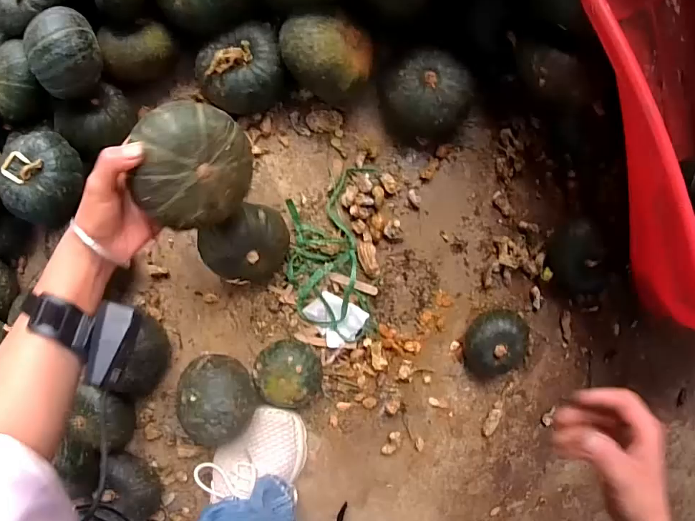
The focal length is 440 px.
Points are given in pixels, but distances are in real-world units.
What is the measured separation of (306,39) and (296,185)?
0.175m

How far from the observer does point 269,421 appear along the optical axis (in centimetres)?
48.5

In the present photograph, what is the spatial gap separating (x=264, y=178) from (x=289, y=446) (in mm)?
323

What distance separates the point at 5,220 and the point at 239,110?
0.337m

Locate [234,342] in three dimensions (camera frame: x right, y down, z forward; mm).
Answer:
(-134, 102, 518)

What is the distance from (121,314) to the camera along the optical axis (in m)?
0.313

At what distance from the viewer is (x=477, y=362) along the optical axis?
0.485 meters

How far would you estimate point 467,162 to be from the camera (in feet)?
1.689

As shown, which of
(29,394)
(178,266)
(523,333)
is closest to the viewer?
(29,394)

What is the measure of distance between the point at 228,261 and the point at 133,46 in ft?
0.892

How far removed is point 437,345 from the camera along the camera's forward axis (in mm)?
522

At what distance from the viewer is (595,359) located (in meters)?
0.524

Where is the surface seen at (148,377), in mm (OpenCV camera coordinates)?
(-221, 140, 455)

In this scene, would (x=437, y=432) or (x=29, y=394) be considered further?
(x=437, y=432)

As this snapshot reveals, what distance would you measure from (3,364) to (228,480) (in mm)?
308

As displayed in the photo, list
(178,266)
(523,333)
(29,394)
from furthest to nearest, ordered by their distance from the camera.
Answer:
(178,266) > (523,333) > (29,394)

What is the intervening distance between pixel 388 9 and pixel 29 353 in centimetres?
44.9

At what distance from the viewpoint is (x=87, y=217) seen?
0.308 m

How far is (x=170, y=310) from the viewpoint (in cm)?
51.6

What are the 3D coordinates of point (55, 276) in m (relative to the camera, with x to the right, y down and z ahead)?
(-0.237, 0.019, 0.305)

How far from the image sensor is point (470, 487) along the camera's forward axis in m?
0.533

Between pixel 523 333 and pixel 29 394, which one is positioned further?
pixel 523 333
